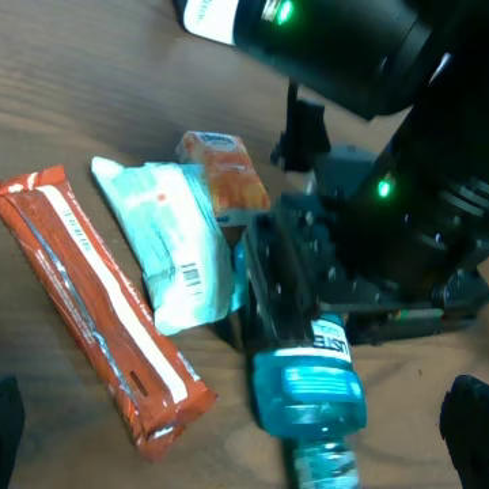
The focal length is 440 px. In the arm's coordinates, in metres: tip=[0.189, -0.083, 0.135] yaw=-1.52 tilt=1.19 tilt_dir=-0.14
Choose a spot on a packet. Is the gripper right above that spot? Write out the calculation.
Packet: at (162, 394)
Where the gripper would land: below the picture
Gap right in the picture ≈ 0.028 m
Gap up in the picture ≈ 0.052 m
Picture right, in the arm's axes = (cos(yaw), sin(yaw)) = (cos(-1.52), sin(-1.52)) = (0.051, -0.999)
Picture up, in the arm's axes = (-sin(yaw), cos(yaw)) = (0.999, 0.051)
Move = gap right × picture right + gap up × picture up = 0.028 × (0.051, -0.999) + 0.052 × (0.999, 0.051) = (0.053, -0.025) m
Target = tip + move = (0.189, -0.083) + (0.053, -0.025) = (0.242, -0.108) m
Distance to move = √(0.053² + (-0.025)²) = 0.059 m
Lined up (within 0.02 m)? 0.059 ≥ 0.02, so no
